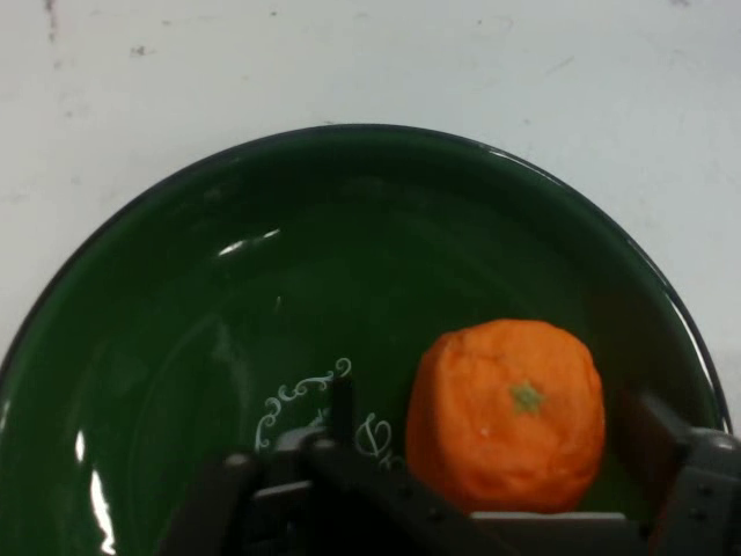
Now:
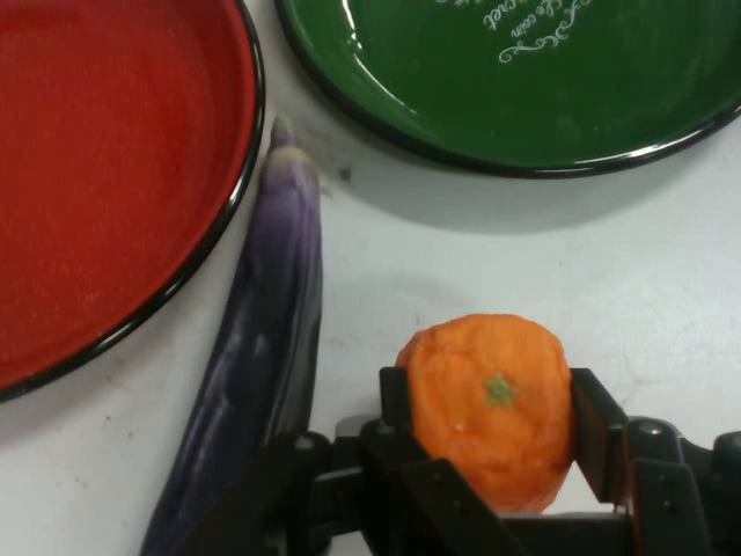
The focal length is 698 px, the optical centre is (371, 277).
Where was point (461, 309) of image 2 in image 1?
out of view
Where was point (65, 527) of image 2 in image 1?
out of view
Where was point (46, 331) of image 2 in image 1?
out of view
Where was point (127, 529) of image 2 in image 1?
out of view
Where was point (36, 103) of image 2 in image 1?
out of view
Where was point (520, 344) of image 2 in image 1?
moved
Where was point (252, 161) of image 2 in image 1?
out of view
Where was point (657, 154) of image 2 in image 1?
out of view
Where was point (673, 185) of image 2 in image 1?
out of view
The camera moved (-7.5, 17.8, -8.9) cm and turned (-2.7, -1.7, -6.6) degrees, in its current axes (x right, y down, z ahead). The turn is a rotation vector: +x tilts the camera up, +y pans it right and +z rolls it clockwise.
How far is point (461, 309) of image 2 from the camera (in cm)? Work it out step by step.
Same point in image 1: out of view, so can't triangulate
Estimated depth: about 27.2 cm
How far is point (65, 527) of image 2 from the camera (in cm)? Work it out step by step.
Same point in image 1: out of view, so can't triangulate
Estimated depth: about 25.0 cm
